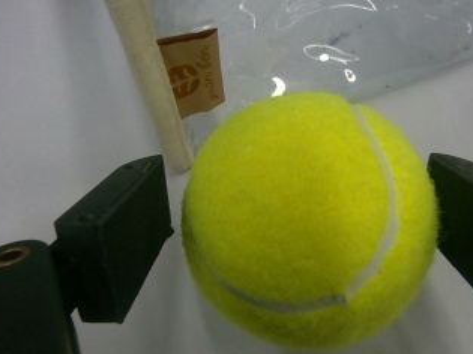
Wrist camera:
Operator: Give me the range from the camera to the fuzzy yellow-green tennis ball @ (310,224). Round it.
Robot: Estimated at 7 cm.
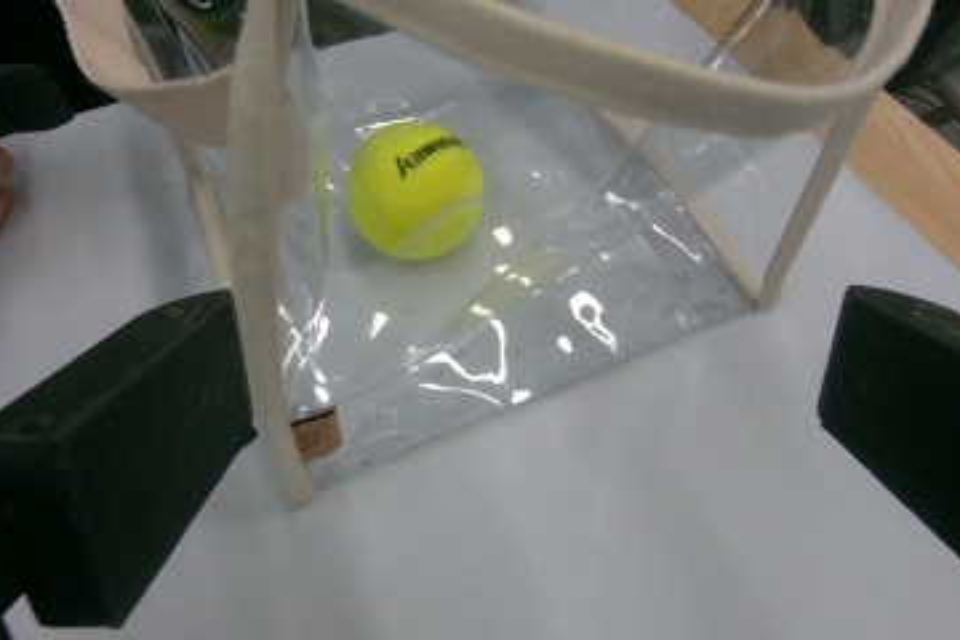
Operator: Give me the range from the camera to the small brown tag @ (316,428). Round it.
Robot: Estimated at 21 cm.
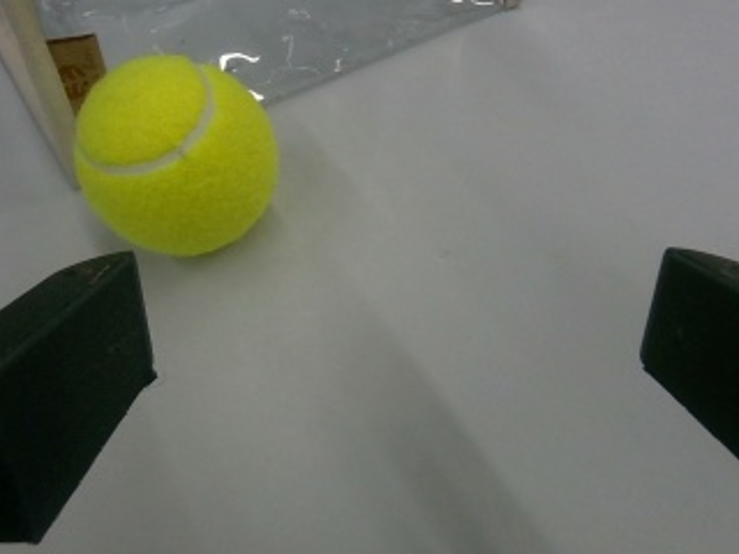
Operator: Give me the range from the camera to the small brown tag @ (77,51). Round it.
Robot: Estimated at 18 cm.
